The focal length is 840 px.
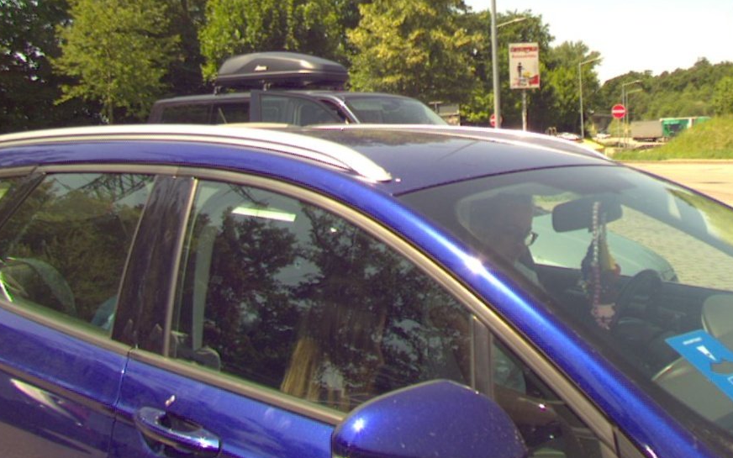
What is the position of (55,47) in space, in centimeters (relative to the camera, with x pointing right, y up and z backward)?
(-1407, 798, -3725)

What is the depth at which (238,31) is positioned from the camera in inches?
1338

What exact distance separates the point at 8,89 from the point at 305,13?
561 inches

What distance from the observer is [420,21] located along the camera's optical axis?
2355 cm

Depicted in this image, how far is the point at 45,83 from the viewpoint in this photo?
137 ft

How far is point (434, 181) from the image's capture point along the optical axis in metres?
2.54

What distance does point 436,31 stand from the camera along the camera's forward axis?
23.9 metres

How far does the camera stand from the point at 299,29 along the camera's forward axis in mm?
34225

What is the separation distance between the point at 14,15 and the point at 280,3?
13381 millimetres

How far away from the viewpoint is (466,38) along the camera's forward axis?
23.6 m

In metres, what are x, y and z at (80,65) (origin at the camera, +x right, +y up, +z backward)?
(-10.48, 5.80, -30.22)

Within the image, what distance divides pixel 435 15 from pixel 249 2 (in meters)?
12.5

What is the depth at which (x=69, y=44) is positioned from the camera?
30892 millimetres

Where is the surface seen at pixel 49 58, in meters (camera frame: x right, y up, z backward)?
(-14.14, 7.40, -36.75)

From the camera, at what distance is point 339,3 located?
68.1 metres
